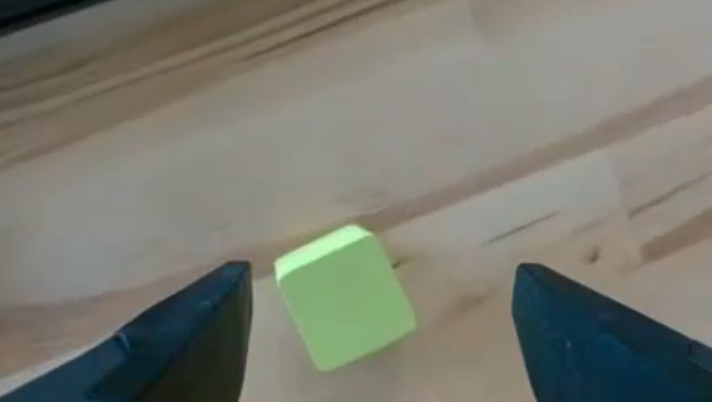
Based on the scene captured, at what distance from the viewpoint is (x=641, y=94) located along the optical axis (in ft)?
0.659

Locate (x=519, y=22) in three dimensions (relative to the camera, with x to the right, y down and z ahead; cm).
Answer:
(5.3, -5.8, 19.3)

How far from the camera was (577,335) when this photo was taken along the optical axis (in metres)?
0.086

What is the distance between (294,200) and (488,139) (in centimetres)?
6.6

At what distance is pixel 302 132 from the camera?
184mm

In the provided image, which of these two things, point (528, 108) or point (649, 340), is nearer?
point (649, 340)

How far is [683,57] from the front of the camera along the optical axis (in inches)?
7.97

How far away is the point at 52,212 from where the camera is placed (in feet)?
0.571

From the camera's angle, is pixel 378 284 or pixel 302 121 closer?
pixel 378 284

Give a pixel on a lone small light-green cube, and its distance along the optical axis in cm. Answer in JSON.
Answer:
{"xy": [344, 296], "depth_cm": 16.0}

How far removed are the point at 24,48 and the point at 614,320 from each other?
172 mm

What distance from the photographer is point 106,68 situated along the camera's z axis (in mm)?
175

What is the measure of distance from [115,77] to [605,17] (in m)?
0.159

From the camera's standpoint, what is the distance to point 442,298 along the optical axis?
19.3 cm

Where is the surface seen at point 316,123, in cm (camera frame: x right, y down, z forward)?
(-1.2, -2.4, 18.5)

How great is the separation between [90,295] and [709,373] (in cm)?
16.3

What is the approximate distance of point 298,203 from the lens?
185 millimetres

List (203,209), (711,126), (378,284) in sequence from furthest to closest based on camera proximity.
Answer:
1. (711,126)
2. (203,209)
3. (378,284)
